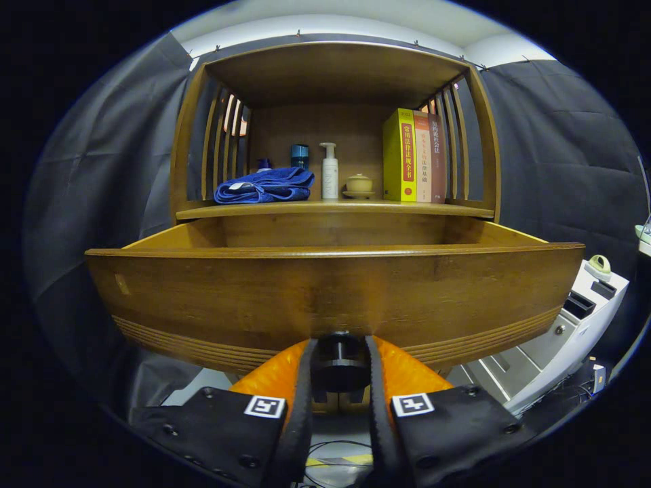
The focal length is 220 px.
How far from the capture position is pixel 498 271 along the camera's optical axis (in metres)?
0.13

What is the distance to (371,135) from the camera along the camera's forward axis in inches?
24.26

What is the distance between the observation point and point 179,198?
1.113 feet

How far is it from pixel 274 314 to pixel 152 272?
0.359 ft

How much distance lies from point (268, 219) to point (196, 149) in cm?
83.4

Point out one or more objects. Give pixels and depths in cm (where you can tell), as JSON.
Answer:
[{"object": "folded blue towel", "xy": [265, 186], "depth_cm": 40.5}, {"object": "small tan lidded jar", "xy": [359, 184], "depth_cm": 58.0}, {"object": "dark cylinder", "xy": [300, 156], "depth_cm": 59.5}, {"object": "wooden drawer", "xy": [336, 291], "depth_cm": 13.4}, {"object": "dark round knob", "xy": [340, 359]}, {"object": "white pump bottle", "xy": [329, 173], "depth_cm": 61.5}]

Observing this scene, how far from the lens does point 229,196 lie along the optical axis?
1.404ft

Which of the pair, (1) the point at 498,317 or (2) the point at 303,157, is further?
(2) the point at 303,157

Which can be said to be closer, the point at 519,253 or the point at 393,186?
the point at 519,253

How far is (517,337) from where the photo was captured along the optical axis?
14.5 cm

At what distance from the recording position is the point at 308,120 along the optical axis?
61.8cm

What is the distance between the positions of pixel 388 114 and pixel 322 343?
2.488ft

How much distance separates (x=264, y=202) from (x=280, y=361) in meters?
0.34

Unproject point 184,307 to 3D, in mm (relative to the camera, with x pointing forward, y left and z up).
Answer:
(143, 113, -55)

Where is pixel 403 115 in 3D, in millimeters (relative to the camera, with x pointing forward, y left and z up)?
(436, -181, 367)

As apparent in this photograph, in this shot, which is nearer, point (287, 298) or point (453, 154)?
point (287, 298)

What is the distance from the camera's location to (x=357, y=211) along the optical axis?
0.32m

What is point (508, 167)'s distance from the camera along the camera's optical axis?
951mm
